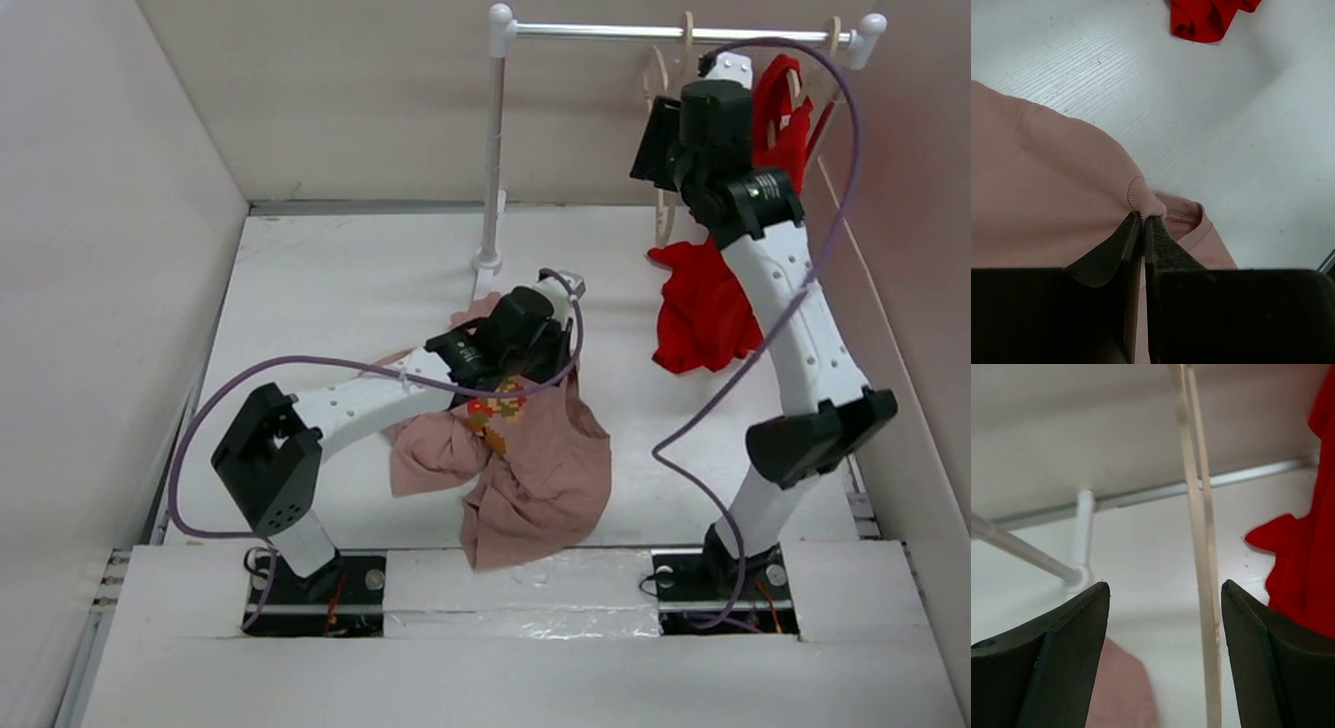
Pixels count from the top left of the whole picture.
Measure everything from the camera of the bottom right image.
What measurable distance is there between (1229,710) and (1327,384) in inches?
19.94

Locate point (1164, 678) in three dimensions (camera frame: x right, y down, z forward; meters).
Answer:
(0.020, 0.221, 0.496)

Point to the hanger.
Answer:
(1196,515)

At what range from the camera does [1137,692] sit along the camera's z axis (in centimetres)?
49.3

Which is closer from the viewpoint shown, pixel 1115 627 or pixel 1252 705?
pixel 1252 705

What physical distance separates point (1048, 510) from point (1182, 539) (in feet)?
1.01

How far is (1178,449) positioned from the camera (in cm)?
54.5

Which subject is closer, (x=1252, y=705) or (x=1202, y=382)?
(x=1252, y=705)

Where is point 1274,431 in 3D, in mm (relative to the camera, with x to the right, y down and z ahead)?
(220, -208, 528)

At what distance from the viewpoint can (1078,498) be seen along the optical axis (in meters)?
0.63

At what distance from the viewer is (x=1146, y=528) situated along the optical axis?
0.60m

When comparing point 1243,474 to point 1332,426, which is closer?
point 1332,426

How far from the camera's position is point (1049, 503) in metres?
0.66

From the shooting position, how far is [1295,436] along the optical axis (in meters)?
0.54

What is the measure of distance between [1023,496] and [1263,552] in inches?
19.00

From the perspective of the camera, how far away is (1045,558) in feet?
1.49

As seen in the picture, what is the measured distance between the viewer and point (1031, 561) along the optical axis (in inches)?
17.11

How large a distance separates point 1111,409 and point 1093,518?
244 millimetres
